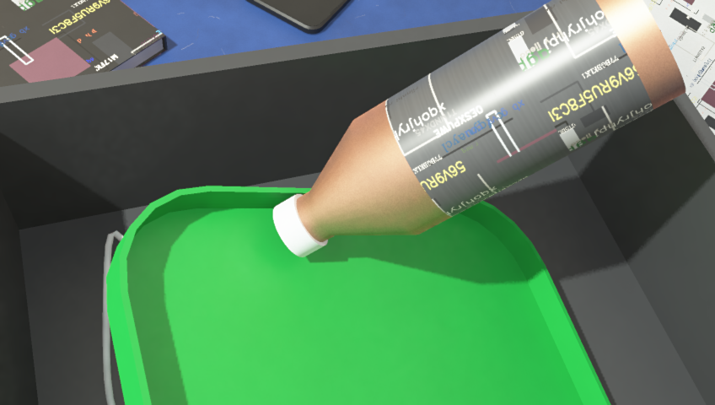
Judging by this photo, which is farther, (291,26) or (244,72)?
(291,26)

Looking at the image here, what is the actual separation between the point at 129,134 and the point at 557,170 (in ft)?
0.987

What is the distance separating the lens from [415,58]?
0.465 meters

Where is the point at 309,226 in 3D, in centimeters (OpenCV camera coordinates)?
(-2.4, 1.2, 38.5)

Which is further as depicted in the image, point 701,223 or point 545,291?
point 545,291

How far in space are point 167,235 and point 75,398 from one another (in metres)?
0.130

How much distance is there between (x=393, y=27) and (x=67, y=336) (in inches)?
13.52

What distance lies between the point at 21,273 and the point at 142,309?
0.157m

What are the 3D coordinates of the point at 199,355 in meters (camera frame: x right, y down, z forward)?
(-0.070, 0.068, 0.344)

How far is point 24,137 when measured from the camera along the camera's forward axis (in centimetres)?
41.7

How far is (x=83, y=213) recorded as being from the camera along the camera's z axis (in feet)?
1.610

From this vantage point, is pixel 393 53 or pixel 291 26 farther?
pixel 291 26

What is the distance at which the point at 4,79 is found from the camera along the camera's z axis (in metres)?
0.530

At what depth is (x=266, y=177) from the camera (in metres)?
0.521

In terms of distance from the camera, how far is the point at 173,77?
0.414 metres

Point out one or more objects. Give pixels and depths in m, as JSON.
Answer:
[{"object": "bottle", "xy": [487, 121], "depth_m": 0.335}]

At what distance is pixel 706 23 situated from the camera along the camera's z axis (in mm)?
466

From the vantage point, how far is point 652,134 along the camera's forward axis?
476mm
